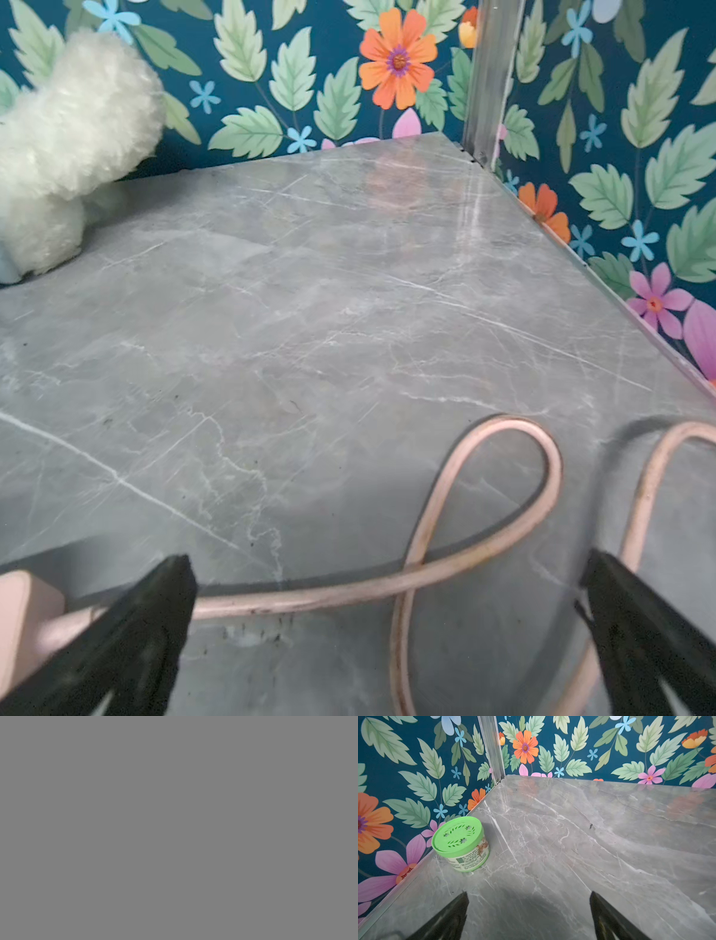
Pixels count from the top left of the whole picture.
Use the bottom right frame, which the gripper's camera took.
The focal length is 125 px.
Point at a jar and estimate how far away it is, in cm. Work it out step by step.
Pixel: (458, 840)
Edge pixels: (450, 820), (472, 870)
Apparent size = √((472 − 450)² + (870 − 820)²) = 55 px
Physical size ≈ 8.2 cm
Depth = focal length × physical size ÷ apparent size = 125 × 8.2 ÷ 55 = 18.6 cm
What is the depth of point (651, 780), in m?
0.357
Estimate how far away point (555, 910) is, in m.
0.154
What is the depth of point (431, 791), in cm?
27.2
